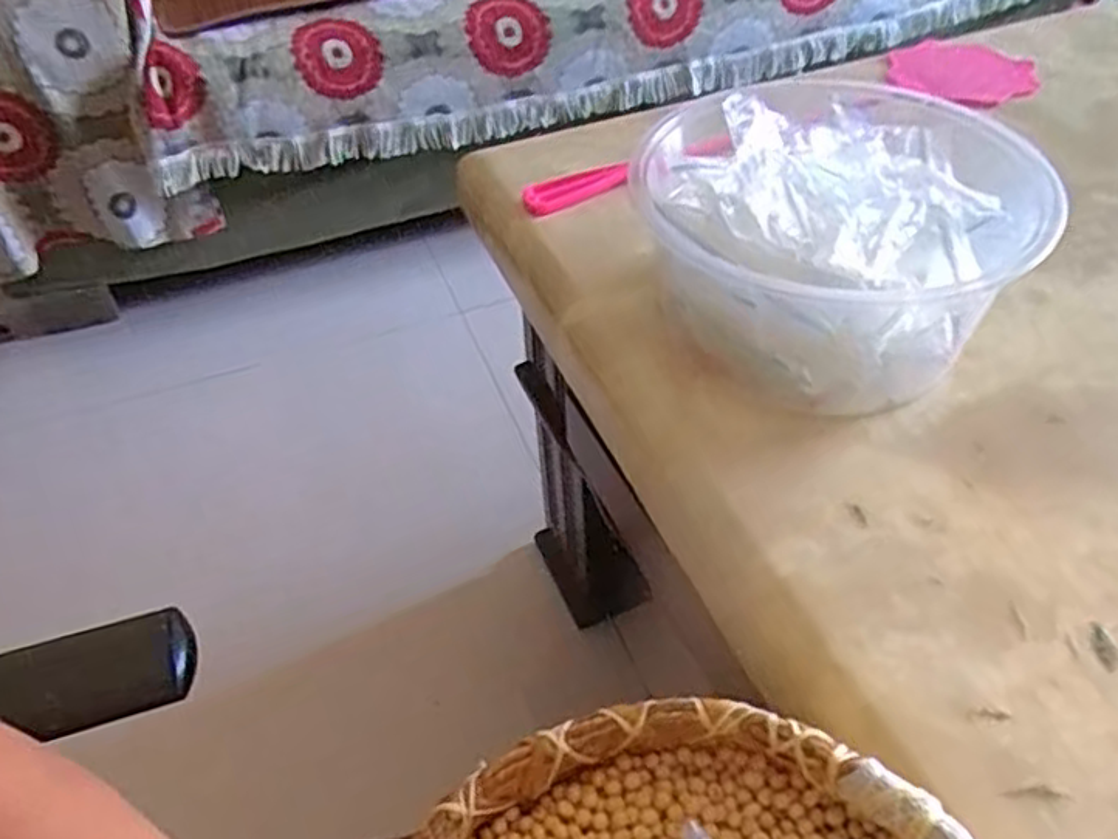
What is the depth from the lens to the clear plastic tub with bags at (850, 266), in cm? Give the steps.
Edges: (631, 198), (1067, 198)
Physical size across the line of sight ≈ 25.8 cm
Size in the image = 1067 - 631 = 436 px
Focal length ≈ 860 px
Distance = focal length * physical size / size in the image = 860 * 25.8 / 436 = 50.9 cm
